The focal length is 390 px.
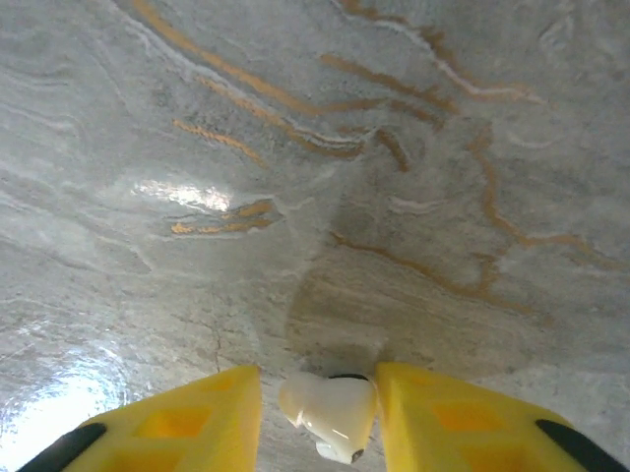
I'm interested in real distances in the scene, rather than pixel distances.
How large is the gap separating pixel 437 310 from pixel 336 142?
0.136 feet

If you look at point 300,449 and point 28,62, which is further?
point 300,449

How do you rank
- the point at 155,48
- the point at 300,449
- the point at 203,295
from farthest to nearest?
the point at 300,449
the point at 203,295
the point at 155,48

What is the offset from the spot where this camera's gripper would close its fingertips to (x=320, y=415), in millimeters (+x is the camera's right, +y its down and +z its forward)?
(0, 6, -6)

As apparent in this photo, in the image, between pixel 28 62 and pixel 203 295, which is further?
pixel 203 295

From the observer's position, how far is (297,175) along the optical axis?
0.070 meters

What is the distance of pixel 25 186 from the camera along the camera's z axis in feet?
0.263

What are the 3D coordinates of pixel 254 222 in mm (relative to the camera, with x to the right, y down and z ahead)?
(-12, -3, 76)

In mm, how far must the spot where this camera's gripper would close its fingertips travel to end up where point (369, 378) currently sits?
12

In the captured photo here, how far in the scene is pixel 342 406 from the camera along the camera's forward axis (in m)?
0.087

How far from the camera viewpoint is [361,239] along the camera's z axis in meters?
0.075

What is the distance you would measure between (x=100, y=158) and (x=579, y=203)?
8.8 centimetres

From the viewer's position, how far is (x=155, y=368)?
4.11 inches

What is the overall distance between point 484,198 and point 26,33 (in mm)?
83

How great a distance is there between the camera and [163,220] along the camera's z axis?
7.9cm

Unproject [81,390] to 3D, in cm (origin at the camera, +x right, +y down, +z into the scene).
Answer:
(-7.1, 4.7, 11.5)

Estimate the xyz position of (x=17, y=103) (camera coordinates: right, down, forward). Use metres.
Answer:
(-0.056, -0.025, 0.071)

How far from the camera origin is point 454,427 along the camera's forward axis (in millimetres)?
72

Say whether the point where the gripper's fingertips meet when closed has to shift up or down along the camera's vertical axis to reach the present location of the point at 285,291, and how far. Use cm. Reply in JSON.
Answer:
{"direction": "up", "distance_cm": 2.3}

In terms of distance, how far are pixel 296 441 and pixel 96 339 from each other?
63 millimetres

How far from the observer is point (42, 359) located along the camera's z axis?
110 mm

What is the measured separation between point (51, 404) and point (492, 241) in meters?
0.138

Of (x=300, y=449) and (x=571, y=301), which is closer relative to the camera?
(x=571, y=301)

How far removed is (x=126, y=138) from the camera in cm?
7.1

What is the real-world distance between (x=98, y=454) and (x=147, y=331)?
1.70 inches

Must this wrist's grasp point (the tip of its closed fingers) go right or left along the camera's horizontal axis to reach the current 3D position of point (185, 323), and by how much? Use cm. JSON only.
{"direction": "left", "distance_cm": 3.3}

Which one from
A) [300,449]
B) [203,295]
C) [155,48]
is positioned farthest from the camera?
[300,449]
